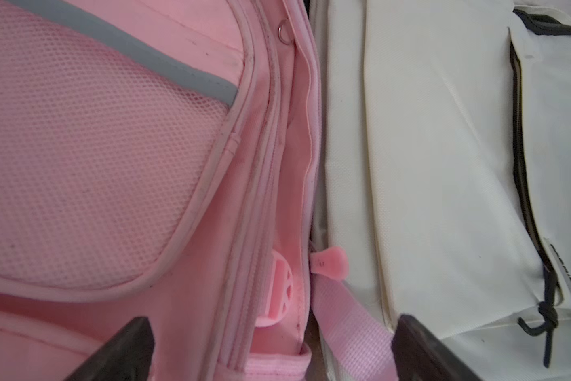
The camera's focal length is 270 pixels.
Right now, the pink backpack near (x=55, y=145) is 4 inches from the gripper tips.
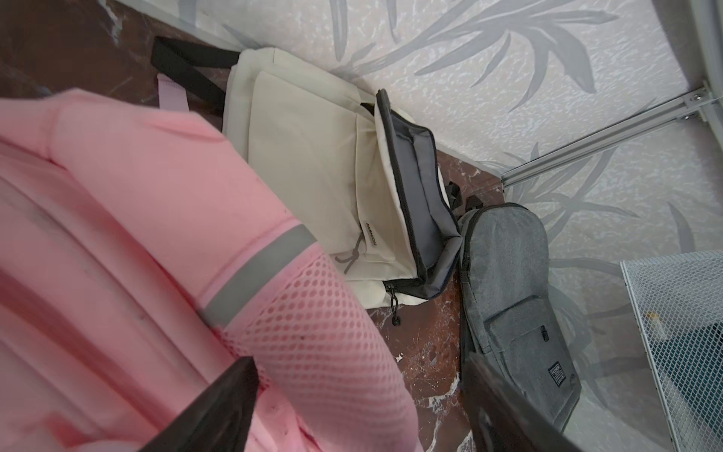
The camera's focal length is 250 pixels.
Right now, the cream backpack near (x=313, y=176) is 11 inches from the gripper tips.
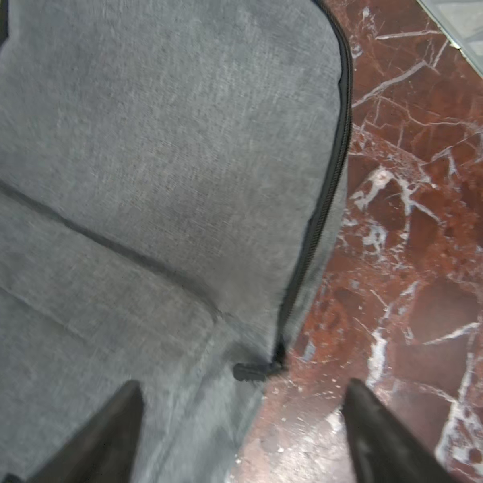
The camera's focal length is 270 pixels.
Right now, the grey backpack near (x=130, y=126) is 7 inches from the gripper tips.
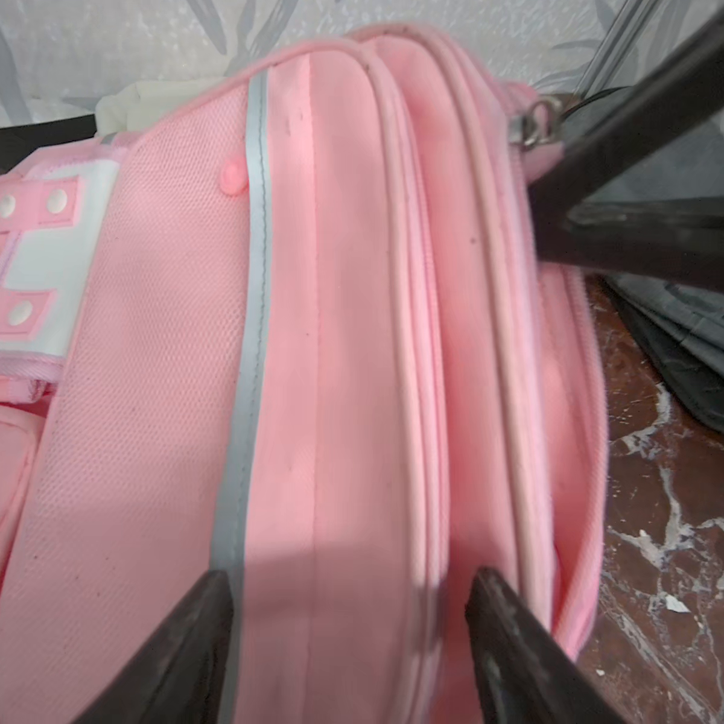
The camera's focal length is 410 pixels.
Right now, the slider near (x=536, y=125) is 5 inches from the gripper tips.
